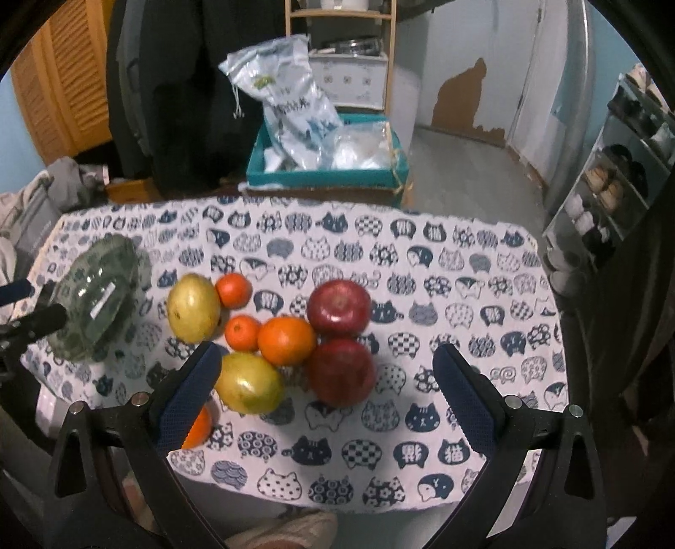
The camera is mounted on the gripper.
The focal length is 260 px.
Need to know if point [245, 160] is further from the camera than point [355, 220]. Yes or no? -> yes
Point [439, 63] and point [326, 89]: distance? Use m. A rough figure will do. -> 1.00 meters
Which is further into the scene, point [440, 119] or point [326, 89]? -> point [440, 119]
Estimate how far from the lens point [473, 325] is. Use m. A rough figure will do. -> 0.30 meters
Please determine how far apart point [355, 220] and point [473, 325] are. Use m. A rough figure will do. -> 0.23 meters
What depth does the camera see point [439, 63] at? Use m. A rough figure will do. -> 1.00 meters
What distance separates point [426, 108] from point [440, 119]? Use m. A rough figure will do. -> 0.12 meters
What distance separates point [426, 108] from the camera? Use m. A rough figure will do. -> 1.27 meters
